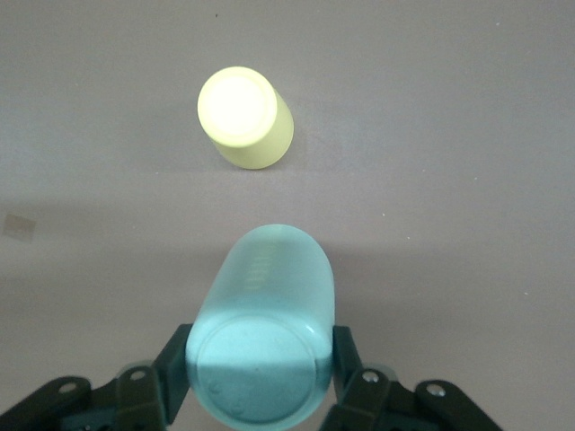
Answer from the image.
Q: What depth would a depth sensor at the camera report for the spot at [411, 248]?
(A) 16.0 cm
(B) 32.5 cm
A: B
Q: Work out which of the spot at [287, 271] and the spot at [241, 168] is closer to the camera.
(A) the spot at [241, 168]
(B) the spot at [287, 271]
A: B
Q: Please report the distance between the lens and the spot at [545, 197].
(A) 31.7 cm
(B) 8.4 cm
(C) 16.3 cm
A: A
Q: The spot at [330, 95] is how far from the camera?
(A) 31.9 cm
(B) 62.0 cm
A: A
Q: At what distance from the camera does the spot at [384, 286] appear?
(A) 46.5 cm
(B) 66.0 cm
(C) 32.8 cm
A: C
Q: From where this photo was taken, how far away is the spot at [308, 24]?
(A) 31.6 cm
(B) 21.5 cm
A: A
Q: For the log: distance between the spot at [287, 271] and the spot at [411, 248]?
(A) 9.7 cm
(B) 20.7 cm
A: B
